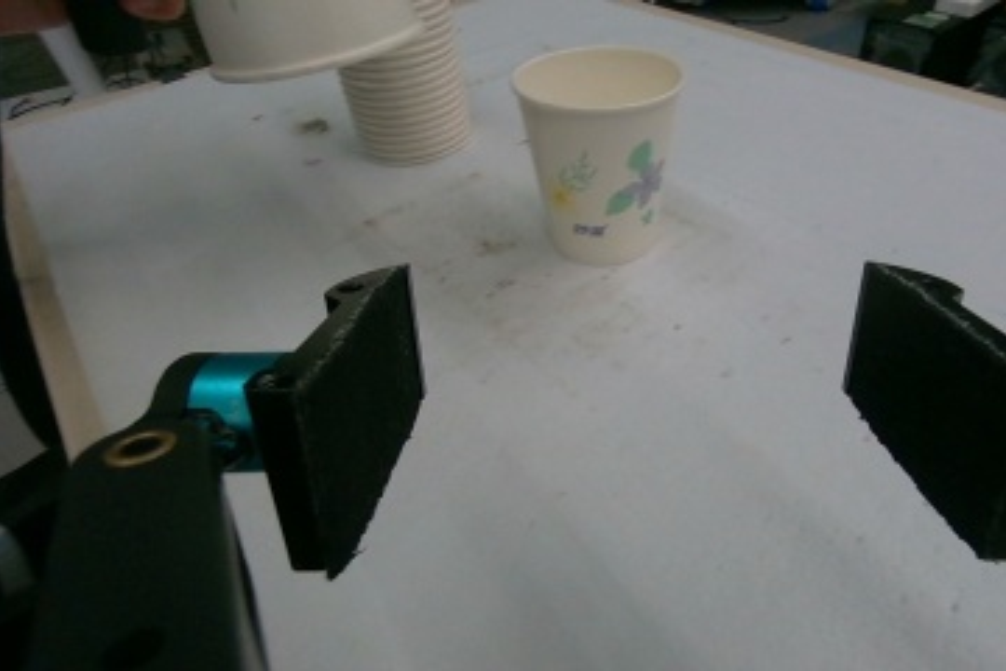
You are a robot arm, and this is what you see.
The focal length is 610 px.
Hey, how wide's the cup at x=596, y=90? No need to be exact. 6 centimetres
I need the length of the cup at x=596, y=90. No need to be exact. 10 centimetres
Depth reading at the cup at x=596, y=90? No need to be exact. 29 centimetres
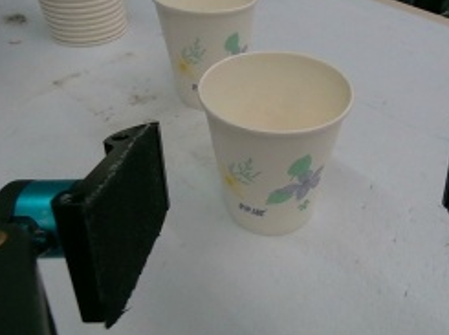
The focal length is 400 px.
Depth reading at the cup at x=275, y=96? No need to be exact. 22 centimetres
